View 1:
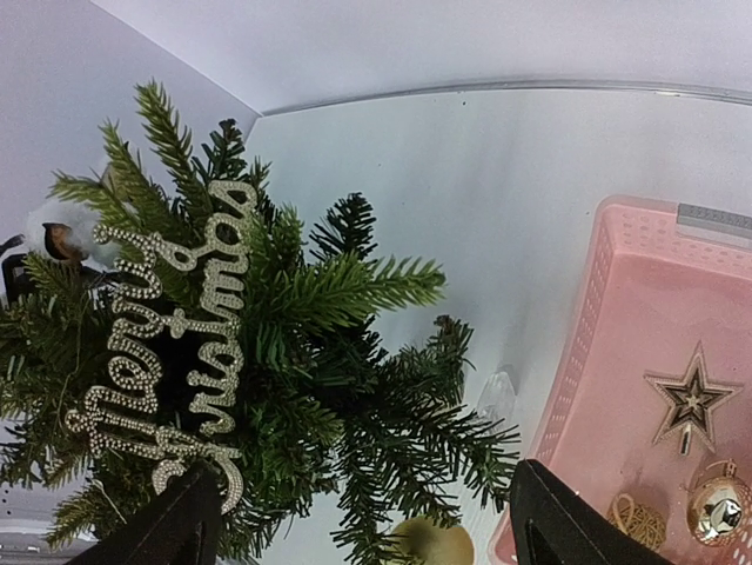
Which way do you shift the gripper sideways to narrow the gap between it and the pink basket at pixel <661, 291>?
Right
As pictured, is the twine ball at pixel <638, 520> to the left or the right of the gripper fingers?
Right
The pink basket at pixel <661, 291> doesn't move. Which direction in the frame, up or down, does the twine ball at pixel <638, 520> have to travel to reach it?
Up
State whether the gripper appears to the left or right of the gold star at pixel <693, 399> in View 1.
Left
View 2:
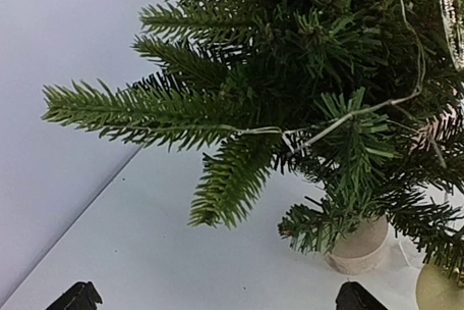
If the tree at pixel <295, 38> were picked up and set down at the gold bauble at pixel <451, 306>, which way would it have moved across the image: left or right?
Right
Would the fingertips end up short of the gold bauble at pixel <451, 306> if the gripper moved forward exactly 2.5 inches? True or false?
False
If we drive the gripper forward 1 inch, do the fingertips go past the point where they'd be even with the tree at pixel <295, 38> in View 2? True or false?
False
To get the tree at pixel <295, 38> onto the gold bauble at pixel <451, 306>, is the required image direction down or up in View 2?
Down
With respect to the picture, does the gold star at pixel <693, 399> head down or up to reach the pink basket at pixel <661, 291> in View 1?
Up
